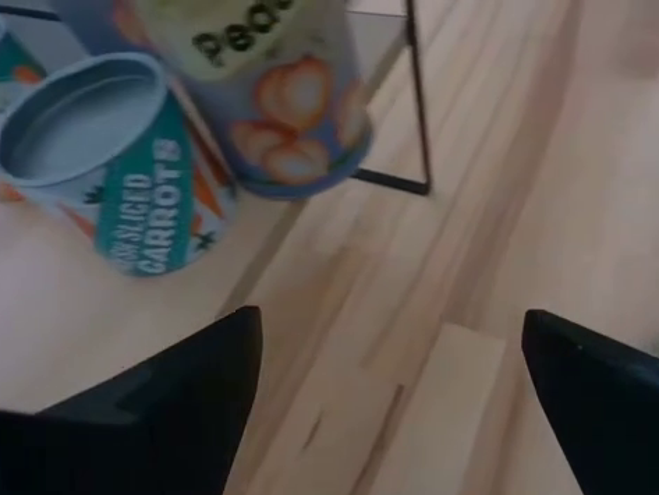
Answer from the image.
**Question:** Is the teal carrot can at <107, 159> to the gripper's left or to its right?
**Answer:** left

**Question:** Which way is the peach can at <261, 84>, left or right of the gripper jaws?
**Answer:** left

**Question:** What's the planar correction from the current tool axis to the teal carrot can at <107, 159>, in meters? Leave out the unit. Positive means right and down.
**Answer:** [-0.085, -0.037]

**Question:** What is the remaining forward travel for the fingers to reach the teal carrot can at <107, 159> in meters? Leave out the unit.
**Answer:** 0.038

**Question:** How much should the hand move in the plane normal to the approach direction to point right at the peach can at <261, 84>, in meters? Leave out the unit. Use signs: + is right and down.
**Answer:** [-0.042, -0.058]

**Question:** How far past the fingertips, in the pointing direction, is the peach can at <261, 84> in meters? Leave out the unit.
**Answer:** 0.055

